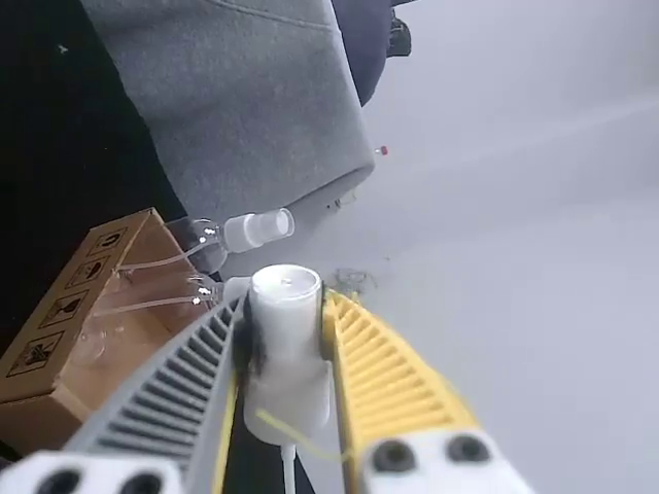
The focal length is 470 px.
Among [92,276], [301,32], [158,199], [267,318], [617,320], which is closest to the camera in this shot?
[267,318]

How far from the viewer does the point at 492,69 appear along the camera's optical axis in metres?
1.767

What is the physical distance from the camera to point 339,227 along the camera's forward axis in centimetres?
202.4

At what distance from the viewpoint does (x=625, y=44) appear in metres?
1.659

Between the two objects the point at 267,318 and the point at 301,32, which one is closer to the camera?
the point at 267,318

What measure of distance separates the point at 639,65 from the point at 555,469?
1.507 m

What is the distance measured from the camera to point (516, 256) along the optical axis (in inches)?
56.06

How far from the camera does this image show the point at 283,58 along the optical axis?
0.613m

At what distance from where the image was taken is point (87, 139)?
1.190ft

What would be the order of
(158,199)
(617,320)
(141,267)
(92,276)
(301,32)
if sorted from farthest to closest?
(617,320), (301,32), (158,199), (141,267), (92,276)

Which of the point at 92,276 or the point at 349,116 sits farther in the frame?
the point at 349,116

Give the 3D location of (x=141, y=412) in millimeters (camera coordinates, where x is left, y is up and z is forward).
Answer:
(33, -31, 88)

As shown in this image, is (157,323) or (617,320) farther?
(617,320)

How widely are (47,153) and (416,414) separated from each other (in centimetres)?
32.1

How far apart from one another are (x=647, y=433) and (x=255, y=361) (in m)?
1.008

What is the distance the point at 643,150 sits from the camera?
5.241ft

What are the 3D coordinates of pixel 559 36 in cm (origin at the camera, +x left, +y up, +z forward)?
(-86.9, 74.6, 168.9)

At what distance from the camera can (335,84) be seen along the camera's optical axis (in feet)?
2.097

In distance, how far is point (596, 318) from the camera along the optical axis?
3.657 ft

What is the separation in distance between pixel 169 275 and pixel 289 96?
39.4 centimetres

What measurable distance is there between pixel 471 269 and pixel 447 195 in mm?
487

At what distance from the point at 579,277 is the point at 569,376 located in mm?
338

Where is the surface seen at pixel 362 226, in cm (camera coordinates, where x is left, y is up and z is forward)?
(-18.7, 7.0, 194.3)
